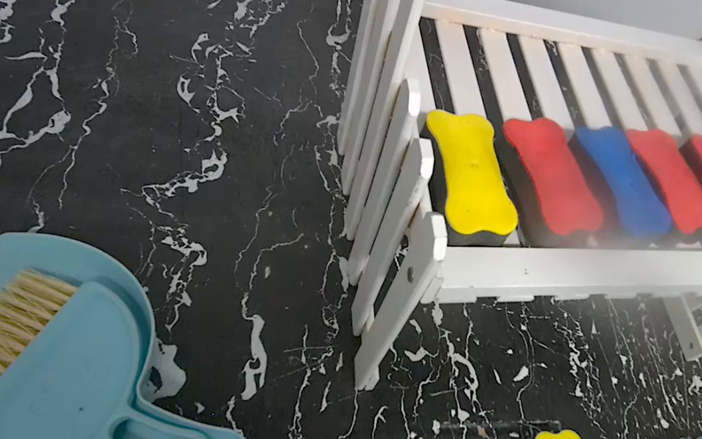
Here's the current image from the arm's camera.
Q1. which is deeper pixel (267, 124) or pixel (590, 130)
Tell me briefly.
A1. My answer is pixel (267, 124).

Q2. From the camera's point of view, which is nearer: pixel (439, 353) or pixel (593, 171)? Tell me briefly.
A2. Closer: pixel (593, 171)

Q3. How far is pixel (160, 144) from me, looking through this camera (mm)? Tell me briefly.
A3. Its depth is about 405 mm.

